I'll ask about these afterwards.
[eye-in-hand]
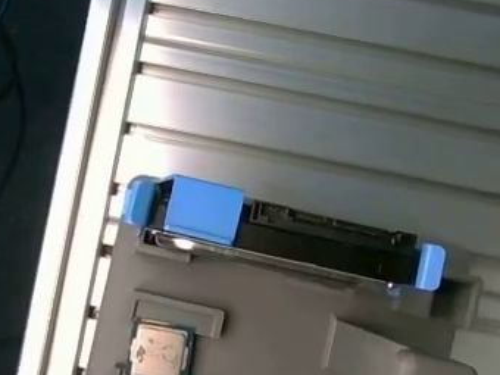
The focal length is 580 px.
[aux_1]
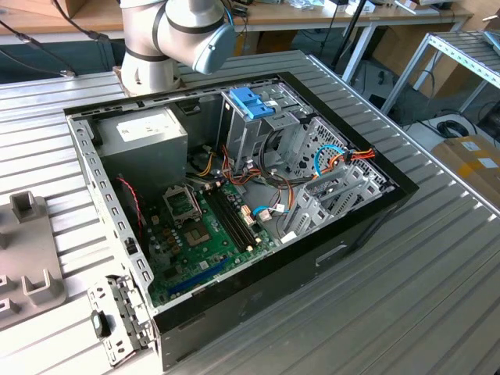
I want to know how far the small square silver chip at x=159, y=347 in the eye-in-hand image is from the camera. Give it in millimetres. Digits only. 340
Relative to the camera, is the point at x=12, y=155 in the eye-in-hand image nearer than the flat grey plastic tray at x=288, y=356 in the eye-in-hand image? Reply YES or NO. NO
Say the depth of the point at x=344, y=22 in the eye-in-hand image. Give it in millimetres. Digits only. 393
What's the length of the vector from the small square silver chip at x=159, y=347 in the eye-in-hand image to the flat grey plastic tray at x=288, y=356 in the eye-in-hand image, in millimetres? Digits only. 81
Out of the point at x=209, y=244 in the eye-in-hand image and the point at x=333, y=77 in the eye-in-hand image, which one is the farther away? point at x=333, y=77 in the eye-in-hand image
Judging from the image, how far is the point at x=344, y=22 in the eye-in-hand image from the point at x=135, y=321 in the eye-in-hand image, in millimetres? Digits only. 231
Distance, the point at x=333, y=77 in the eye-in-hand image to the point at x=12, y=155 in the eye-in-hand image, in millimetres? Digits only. 955
